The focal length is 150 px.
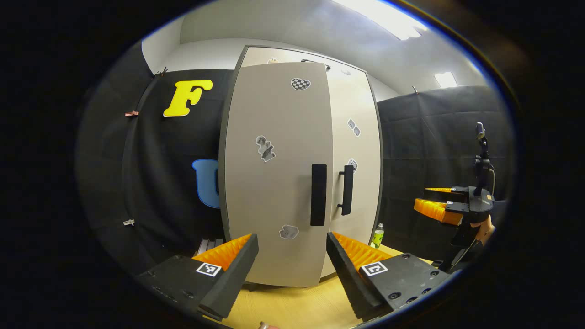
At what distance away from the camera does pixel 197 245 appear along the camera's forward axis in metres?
0.687

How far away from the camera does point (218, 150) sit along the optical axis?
0.815 m

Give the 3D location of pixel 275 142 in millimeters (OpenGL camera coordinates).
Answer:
(-37, 64, -330)

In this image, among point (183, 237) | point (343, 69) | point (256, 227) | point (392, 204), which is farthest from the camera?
point (392, 204)

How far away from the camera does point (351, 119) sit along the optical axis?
1.543ft

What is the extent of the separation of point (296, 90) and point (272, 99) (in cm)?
6.6

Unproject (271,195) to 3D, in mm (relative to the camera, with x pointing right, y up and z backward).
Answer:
(-48, -75, -330)

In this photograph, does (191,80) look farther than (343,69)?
Yes

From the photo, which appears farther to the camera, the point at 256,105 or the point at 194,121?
the point at 194,121

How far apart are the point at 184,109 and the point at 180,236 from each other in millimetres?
924

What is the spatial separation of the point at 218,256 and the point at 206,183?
825 mm

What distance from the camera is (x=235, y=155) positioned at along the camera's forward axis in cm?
33.2

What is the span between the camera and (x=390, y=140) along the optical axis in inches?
42.73

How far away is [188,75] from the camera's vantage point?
0.654 meters

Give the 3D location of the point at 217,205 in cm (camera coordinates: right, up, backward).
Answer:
(-46.6, -27.3, -79.9)

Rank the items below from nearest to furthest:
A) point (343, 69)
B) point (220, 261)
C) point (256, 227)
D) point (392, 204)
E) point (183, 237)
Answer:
point (220, 261) → point (256, 227) → point (343, 69) → point (183, 237) → point (392, 204)

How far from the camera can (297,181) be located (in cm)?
32.8

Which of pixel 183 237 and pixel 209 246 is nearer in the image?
pixel 209 246

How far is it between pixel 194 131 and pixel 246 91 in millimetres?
619

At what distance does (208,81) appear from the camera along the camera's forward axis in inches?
29.66

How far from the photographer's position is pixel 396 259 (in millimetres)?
63

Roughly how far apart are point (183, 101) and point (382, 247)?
1.672m

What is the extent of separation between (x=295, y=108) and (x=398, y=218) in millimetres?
1318
